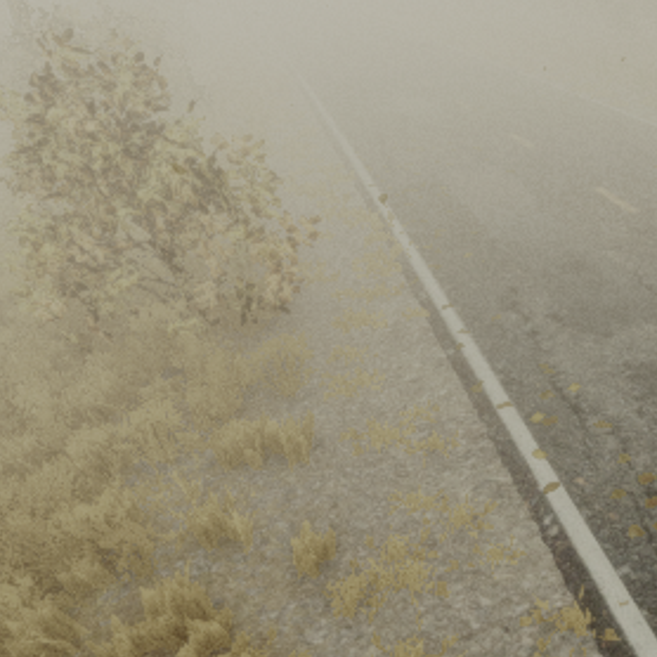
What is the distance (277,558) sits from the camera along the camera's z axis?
5907 mm

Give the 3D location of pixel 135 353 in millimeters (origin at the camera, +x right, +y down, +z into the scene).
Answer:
(-2043, 344, 9023)

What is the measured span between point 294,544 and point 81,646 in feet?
5.27

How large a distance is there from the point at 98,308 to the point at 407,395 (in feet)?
12.9

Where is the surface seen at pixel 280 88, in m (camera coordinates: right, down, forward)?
(-1.36, -8.06, 28.50)

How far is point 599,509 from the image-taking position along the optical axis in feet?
18.1

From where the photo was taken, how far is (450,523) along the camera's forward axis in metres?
5.93

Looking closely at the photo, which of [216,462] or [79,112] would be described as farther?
[79,112]

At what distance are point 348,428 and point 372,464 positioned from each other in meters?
0.52

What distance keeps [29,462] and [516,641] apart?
5.30m

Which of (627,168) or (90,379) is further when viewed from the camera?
(627,168)

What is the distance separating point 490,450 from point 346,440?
1.43 m

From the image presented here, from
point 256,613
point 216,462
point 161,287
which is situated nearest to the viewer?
point 256,613

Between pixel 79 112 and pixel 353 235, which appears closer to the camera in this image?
pixel 79 112

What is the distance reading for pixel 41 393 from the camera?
8.76 metres

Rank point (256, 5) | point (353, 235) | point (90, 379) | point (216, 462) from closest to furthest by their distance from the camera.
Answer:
point (216, 462)
point (90, 379)
point (353, 235)
point (256, 5)

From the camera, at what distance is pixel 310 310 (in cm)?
1035

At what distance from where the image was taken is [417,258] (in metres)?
11.2

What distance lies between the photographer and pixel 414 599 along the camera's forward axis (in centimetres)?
518

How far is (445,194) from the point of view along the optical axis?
13784mm

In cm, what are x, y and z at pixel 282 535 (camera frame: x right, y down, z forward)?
(-36, 170, 616)

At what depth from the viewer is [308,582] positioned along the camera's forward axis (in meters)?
5.60

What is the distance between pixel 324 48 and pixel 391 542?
34893mm
